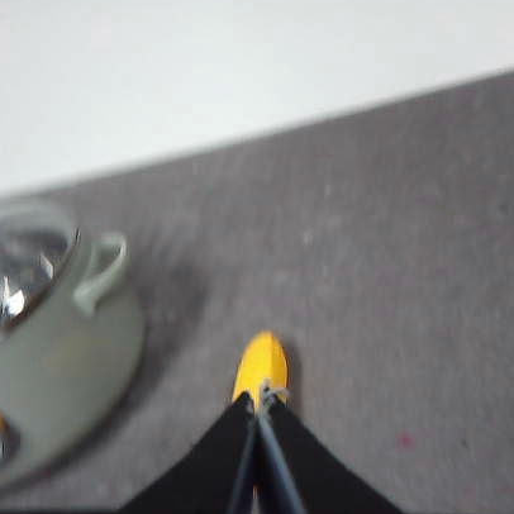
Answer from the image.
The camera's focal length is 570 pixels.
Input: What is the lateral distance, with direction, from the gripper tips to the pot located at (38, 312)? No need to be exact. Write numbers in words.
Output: One hundred fifty-six millimetres to the left.
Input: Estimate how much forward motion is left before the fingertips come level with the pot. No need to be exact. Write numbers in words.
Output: Two hundred sixty-one millimetres.
